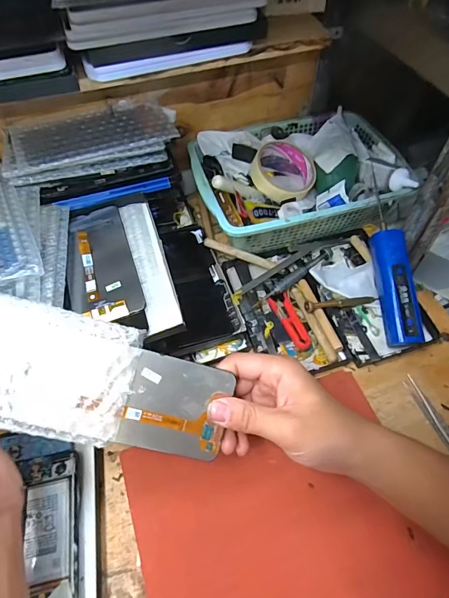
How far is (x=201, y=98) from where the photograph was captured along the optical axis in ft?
1.609

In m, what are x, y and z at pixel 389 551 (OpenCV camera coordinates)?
(0.140, 0.215, 0.325)

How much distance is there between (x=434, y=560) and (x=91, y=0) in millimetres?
545

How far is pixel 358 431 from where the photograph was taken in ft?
0.963

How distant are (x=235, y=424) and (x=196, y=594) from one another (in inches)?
5.85

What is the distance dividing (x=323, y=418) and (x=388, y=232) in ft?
0.819

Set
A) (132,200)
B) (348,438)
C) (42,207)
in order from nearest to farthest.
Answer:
(348,438) < (42,207) < (132,200)

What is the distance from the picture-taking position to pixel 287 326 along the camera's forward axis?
1.429 ft

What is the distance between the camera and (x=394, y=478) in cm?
29.3

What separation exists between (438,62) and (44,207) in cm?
42.9

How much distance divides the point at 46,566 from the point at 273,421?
0.223 metres

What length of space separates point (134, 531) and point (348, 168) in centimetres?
48.8

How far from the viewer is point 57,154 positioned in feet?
1.288

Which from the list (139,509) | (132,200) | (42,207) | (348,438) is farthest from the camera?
(132,200)

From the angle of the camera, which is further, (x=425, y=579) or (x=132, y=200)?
(x=132, y=200)

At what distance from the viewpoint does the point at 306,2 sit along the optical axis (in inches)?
16.98

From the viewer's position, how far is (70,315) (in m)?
0.281

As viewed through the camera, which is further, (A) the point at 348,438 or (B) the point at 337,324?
(B) the point at 337,324

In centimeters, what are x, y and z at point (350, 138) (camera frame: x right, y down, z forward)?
(17.4, -22.1, 52.6)

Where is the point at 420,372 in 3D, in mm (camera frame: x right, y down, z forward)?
(213, 80, 417)

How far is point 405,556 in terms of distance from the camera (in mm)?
322

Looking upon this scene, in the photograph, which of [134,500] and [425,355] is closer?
[134,500]

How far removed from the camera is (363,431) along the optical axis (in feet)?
0.968
